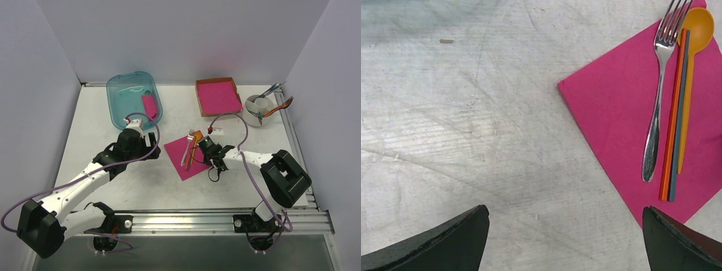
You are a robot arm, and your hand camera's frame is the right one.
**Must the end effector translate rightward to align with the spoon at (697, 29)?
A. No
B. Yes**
B. Yes

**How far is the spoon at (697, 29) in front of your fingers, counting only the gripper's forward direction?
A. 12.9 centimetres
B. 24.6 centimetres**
B. 24.6 centimetres

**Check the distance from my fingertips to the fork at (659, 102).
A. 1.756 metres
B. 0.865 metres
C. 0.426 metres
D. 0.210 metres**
D. 0.210 metres

